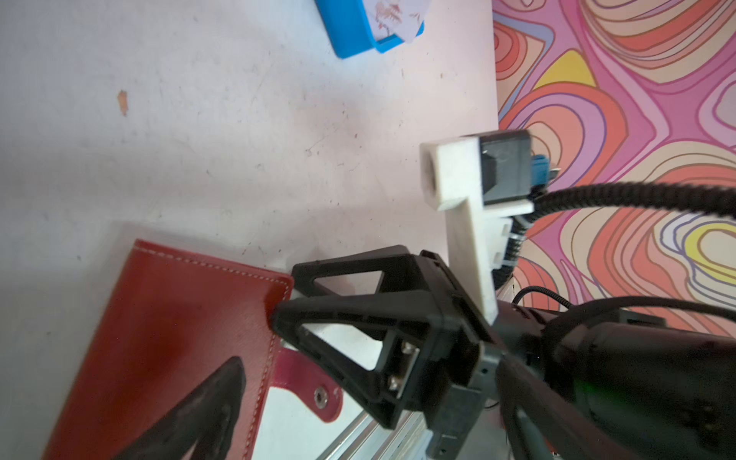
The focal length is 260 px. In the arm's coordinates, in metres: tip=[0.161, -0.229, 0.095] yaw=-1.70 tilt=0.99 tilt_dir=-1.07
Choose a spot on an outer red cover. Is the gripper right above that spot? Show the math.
Outer red cover: pixel (190, 307)
Spot straight below the gripper: (288, 341)
Gap right in the image ≈ -0.036 m
Gap up in the image ≈ 0.021 m
Image right, in the arm's axes = (cos(yaw), sin(yaw)) = (cos(-1.70), sin(-1.70)) = (-0.129, -0.992)
Image up, in the arm's axes = (-sin(yaw), cos(yaw)) = (0.992, -0.129)
Move = gap right · image right + gap up · image up = -0.036 · (-0.129, -0.992) + 0.021 · (0.992, -0.129) = (0.025, 0.033) m
Target = tip + move = (0.161, -0.229) + (0.025, 0.033) = (0.186, -0.196) m
Distance to move = √(0.025² + 0.033²) = 0.041 m
Lined up (within 0.02 m)? 0.041 ≥ 0.02, so no
